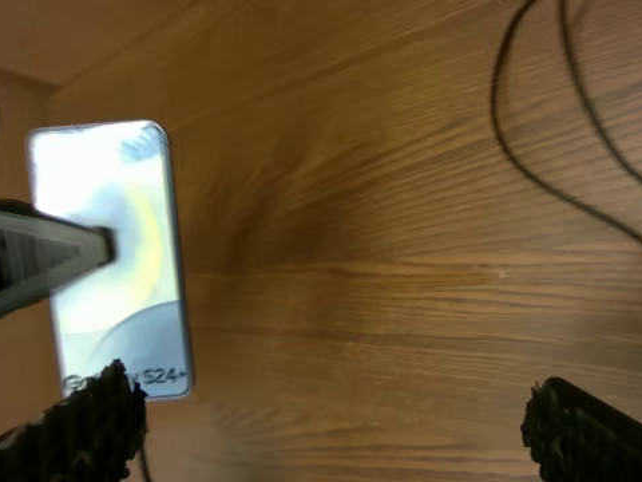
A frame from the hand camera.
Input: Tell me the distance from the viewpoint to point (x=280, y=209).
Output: approx. 50.7 cm
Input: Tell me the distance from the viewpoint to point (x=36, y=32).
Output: approx. 69.1 cm
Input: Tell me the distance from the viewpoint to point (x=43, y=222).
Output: approx. 23.8 cm
